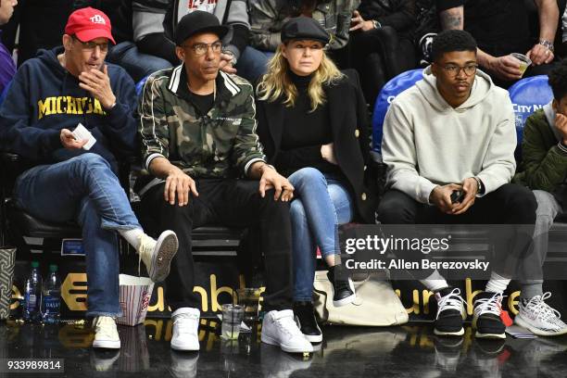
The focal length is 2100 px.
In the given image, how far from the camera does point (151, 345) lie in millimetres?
9977

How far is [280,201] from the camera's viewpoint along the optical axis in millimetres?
10352

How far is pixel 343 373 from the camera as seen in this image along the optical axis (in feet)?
30.1

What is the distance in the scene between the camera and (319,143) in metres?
11.4

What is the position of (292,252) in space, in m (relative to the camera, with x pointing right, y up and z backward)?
(0.04, -0.32, -10.47)

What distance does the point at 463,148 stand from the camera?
11.5 meters

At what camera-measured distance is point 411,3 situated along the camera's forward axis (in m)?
14.1

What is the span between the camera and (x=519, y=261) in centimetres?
1098

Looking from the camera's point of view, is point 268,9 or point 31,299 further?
point 268,9

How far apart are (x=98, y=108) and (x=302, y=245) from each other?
1.41m

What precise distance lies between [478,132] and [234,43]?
2047mm

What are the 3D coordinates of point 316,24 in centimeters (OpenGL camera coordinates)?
(18, 89, -1129)

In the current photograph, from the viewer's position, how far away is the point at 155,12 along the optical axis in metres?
13.0

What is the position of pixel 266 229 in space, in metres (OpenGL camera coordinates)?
(-0.08, -0.20, -10.30)

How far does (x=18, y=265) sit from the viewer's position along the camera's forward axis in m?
11.0

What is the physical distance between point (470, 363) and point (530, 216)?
1448 mm

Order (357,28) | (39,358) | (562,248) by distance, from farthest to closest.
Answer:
(357,28) > (562,248) > (39,358)

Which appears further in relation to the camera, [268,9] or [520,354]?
[268,9]

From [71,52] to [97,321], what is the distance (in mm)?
1713

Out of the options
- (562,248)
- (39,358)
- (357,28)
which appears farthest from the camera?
(357,28)

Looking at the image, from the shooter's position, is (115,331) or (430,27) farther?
(430,27)

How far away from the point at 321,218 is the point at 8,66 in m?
2.58

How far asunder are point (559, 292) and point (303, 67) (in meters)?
1.84
